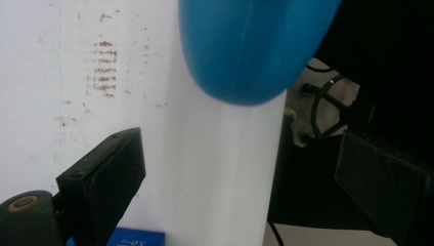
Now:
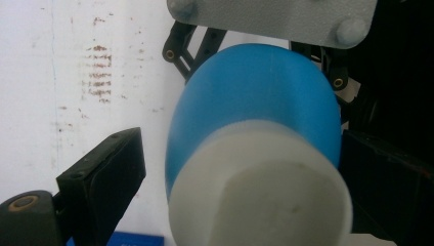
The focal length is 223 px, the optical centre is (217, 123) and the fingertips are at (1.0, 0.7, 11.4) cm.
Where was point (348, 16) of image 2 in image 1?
out of view
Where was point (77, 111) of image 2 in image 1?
[81, 105]
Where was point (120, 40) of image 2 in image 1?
[126, 36]
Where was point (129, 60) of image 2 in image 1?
[134, 56]
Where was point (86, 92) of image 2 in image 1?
[91, 87]
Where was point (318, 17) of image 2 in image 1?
out of view
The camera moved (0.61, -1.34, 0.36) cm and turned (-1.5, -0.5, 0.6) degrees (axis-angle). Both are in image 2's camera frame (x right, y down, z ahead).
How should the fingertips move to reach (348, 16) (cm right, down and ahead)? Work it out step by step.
Same point in image 1: out of view, so can't triangulate
Depth ~ 10.0 cm
Right of the camera = (x - centre x) * depth / focal length = (348 - 217) * 10.0 / 223 = 5.9 cm
Down from the camera = (y - centre y) * depth / focal length = (16 - 123) * 10.0 / 223 = -4.8 cm
From the fingertips = (right, down, depth) - fingertips = (5.9, -4.8, 10.0) - (1.0, 0.7, 11.4) = (4.9, -5.5, -1.4) cm
Would closing now pinch that exact spot? no
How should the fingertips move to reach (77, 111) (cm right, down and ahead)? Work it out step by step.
Same point in image 1: (81, 105)
Lens distortion: small
Corrected for the turn = (81, 105) rotated by (1.5, 0.5, -0.6) degrees = (83, 101)
Shift in y = 101 - 111 = -10 px
Pixels from centre = 101 - 123 = -22 px
Depth = (focal length * move down - pixels from centre * move ahead) / shift = (223 * (-1.34) - (-22) * 0.36) / (-10) = (-298.82 - (-7.92)) / (-10) = -290.9 / (-10) = 29.1 cm
Right of the camera ~ -18.5 cm
Down from the camera ~ -1.6 cm
From the fingertips = (right, down, depth) - fingertips = (-18.5, -1.6, 29.1) - (1.0, 0.7, 11.4) = (-19.5, -2.3, 17.7) cm
Would closing now pinch that exact spot? no
